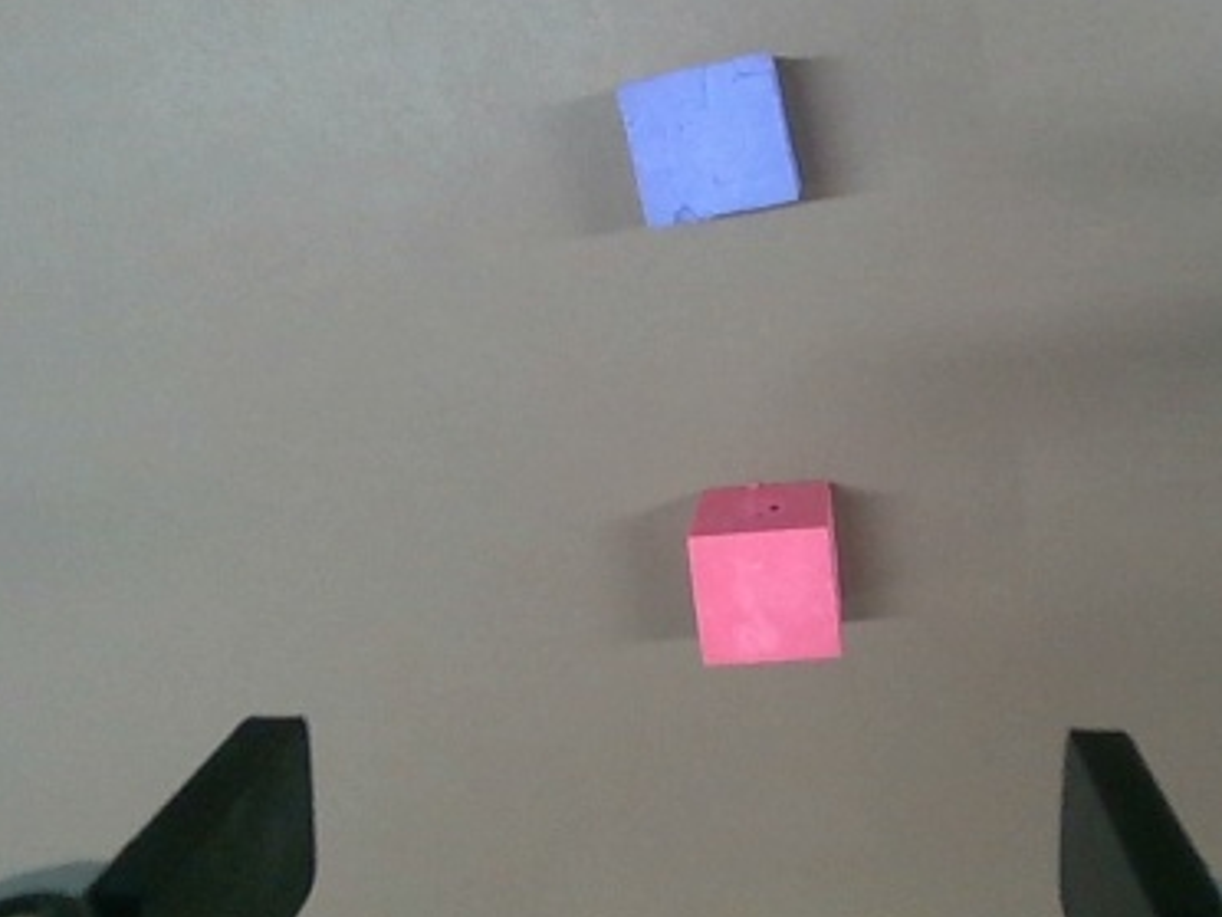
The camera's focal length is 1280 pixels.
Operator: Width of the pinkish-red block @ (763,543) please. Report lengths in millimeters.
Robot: 62 mm
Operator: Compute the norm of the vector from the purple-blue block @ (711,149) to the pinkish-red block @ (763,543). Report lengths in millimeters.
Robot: 166 mm
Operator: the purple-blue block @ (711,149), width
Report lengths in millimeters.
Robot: 61 mm
